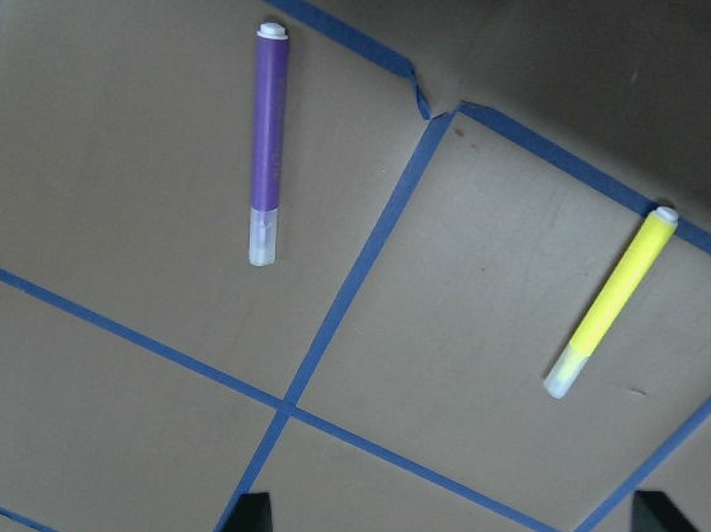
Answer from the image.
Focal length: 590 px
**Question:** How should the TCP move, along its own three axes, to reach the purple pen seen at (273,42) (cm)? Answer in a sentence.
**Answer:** The move that takes the tool tip to the purple pen seen at (273,42), in its own frame, is 7.4cm to the left, 15.7cm up and 12.3cm forward.

